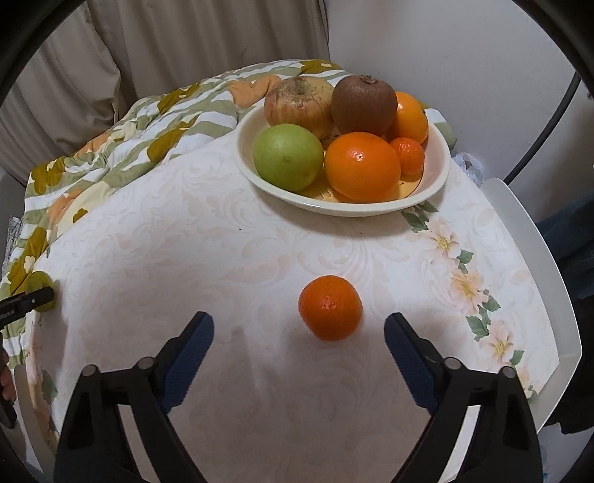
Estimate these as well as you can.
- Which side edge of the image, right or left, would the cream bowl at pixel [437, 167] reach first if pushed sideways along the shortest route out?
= right
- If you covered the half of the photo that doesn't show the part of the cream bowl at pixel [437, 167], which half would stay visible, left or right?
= right
